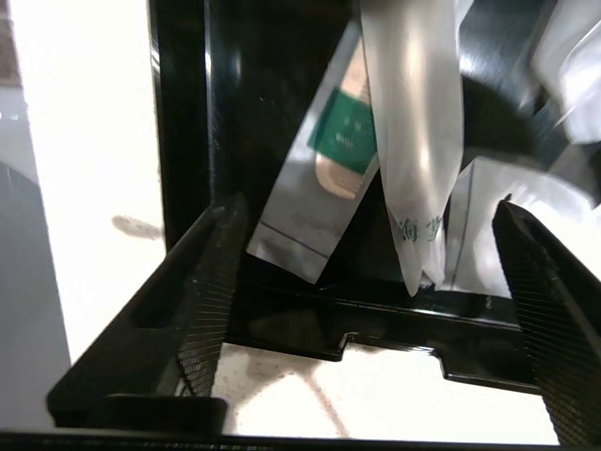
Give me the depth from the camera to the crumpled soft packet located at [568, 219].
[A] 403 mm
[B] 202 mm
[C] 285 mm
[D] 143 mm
[D]

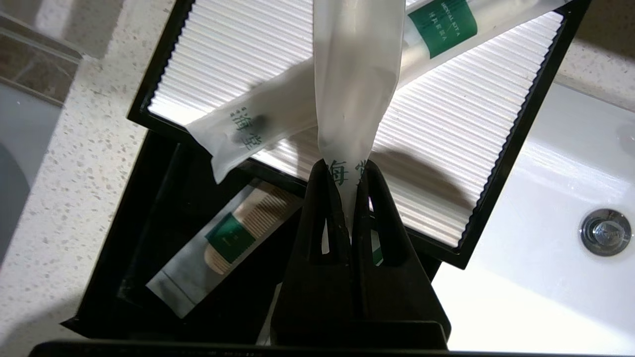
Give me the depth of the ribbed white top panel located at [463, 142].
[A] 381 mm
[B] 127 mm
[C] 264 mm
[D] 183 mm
[D]

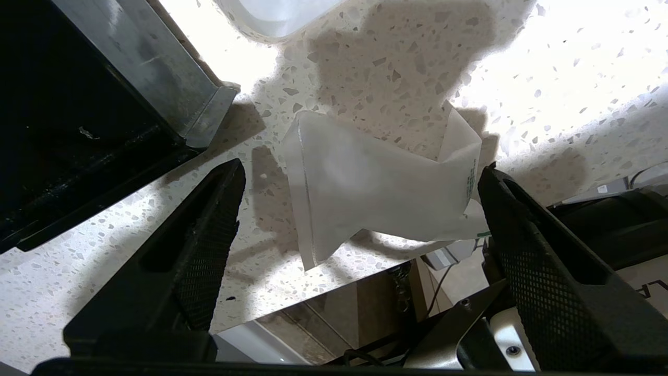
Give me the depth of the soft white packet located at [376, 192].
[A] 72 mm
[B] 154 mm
[B]

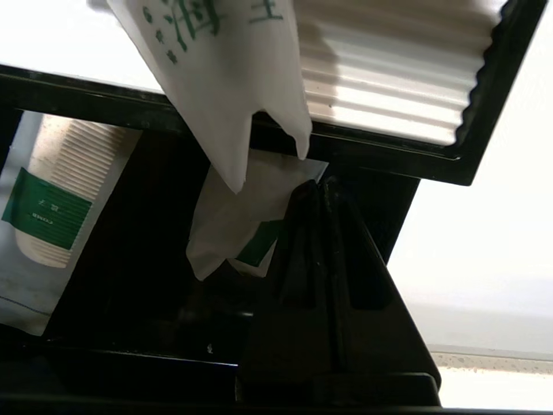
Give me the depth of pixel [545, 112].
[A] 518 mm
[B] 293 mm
[B]

